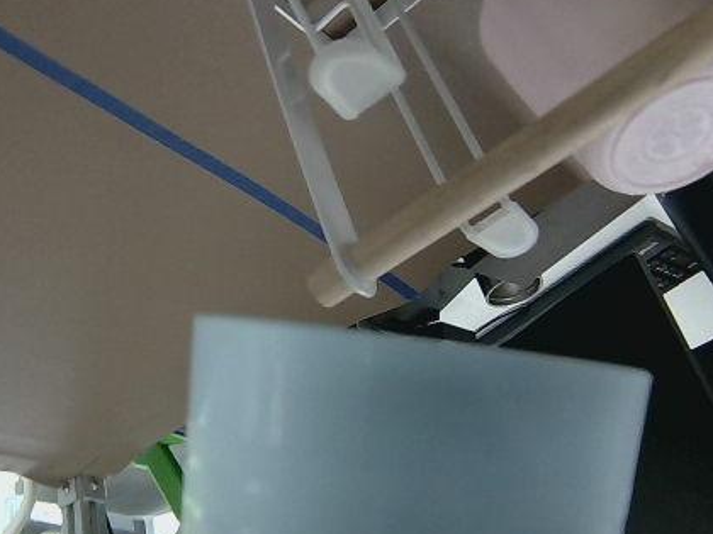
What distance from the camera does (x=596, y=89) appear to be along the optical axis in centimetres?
21.6

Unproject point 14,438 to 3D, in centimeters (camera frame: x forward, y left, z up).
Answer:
(64.1, 28.7, -14.4)

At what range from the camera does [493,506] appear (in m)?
0.113

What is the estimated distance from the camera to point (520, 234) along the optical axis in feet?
0.933

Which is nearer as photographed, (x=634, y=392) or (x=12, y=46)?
(x=634, y=392)

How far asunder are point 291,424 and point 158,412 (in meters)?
0.589

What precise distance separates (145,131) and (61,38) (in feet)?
0.233

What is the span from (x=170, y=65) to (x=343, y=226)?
173mm

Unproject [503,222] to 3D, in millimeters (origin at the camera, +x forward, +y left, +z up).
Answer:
(279, -51, 15)

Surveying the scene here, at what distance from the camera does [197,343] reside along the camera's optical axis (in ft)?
0.432

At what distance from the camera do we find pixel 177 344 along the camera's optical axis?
58.9 centimetres

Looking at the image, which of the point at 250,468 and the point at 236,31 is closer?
the point at 250,468

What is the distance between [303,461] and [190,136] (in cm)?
33.2

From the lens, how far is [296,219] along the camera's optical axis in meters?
0.503

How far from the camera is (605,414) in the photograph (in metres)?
0.122

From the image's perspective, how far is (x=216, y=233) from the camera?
1.613ft

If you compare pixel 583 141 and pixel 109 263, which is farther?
pixel 109 263
